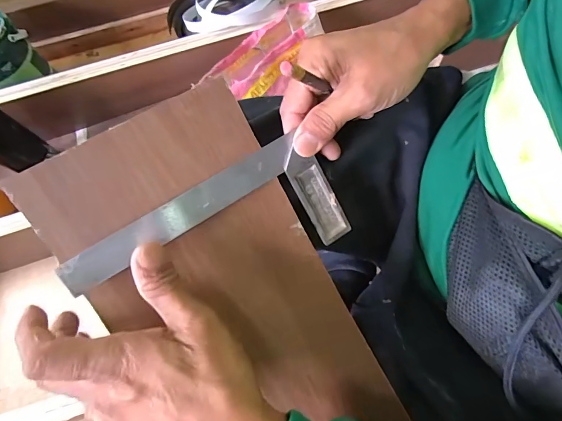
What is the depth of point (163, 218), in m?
0.279
